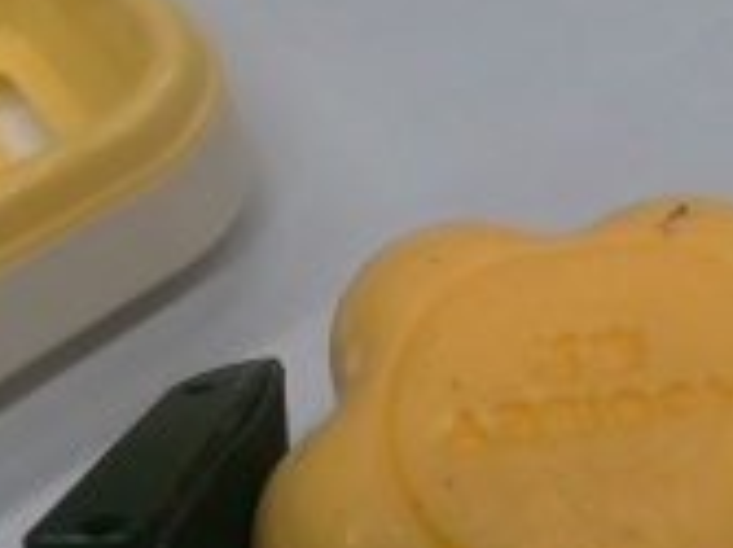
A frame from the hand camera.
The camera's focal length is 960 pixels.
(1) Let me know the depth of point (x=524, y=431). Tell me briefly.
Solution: Point (x=524, y=431) sits 7.7 cm from the camera.
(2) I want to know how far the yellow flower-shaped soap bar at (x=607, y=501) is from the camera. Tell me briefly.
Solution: The yellow flower-shaped soap bar at (x=607, y=501) sits 7.2 cm from the camera.
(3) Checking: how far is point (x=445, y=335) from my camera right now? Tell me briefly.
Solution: Point (x=445, y=335) has a depth from the camera of 8.4 cm.
